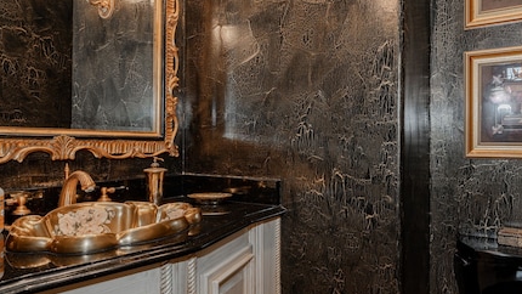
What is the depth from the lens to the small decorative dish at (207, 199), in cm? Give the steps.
Edges: (187, 196), (232, 196)
Real size across the view ≈ 18.3 cm
Size in the image = 232 - 187 = 45 px
Focal length ≈ 360 px
Distance = focal length * real size / size in the image = 360 * 18.3 / 45 = 146.4 cm
